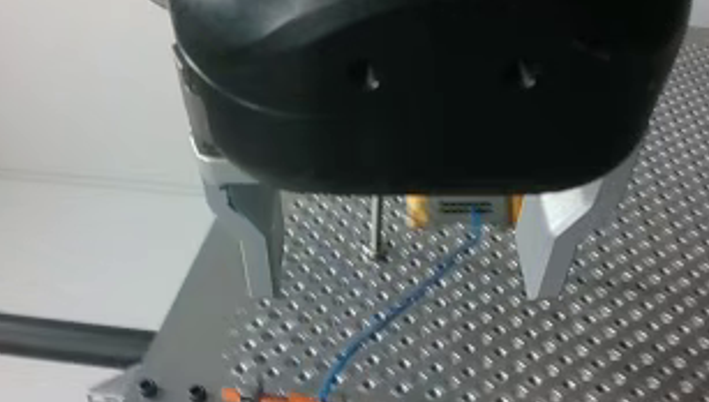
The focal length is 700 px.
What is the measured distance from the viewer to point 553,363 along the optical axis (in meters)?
0.441

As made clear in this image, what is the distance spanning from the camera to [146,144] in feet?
5.744

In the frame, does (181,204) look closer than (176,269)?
No

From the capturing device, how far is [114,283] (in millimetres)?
1555

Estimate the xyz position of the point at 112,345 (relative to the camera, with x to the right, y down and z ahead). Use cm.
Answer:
(-17.0, 10.1, 48.8)

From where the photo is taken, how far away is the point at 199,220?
1.751 m

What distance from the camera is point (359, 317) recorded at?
47.2 cm

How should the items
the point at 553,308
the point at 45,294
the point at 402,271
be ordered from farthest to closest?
the point at 45,294 → the point at 402,271 → the point at 553,308

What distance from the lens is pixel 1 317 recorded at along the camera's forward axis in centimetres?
50.1

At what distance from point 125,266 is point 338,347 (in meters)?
1.260

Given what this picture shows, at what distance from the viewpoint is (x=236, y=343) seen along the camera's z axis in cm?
45.1

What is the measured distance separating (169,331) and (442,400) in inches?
7.20

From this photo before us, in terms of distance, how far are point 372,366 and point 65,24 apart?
1412 mm

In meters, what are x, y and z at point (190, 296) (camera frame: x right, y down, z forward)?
(-0.115, 0.067, 0.487)

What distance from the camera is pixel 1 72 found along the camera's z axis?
168.1cm

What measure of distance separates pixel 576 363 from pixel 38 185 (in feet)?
5.599

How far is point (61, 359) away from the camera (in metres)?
0.492

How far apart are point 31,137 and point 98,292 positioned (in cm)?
50.7

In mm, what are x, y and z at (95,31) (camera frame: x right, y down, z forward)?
(-576, -377, 1586)

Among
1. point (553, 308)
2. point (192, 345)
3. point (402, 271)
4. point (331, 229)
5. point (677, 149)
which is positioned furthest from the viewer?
point (677, 149)

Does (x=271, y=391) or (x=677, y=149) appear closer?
(x=271, y=391)

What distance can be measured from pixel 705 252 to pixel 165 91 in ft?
4.452

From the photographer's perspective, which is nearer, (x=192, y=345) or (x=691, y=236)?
(x=192, y=345)
